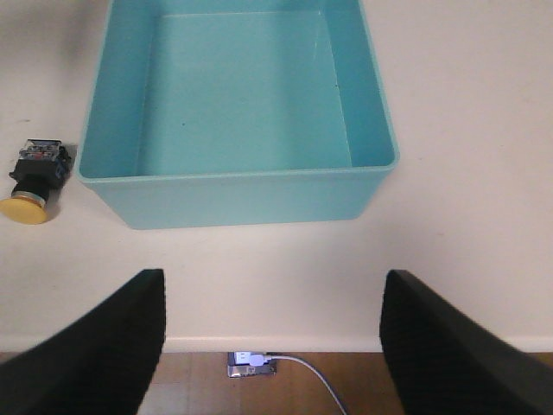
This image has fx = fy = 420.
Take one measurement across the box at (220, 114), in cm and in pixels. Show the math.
Physical span: about 23.5 cm
Edge pixels: (89, 114), (387, 114)
Span in pixels = 387 - 89 = 298 px
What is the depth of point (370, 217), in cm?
40.8
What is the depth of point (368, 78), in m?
0.372
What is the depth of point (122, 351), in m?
0.086
